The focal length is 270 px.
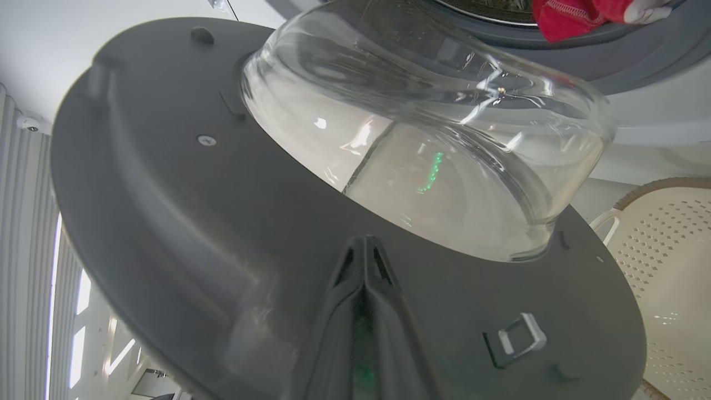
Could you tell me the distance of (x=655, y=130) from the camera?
286 millimetres

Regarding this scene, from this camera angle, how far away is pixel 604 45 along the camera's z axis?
0.874 ft

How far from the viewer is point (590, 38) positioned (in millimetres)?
275

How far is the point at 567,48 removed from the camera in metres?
0.287

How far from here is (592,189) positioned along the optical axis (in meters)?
0.609
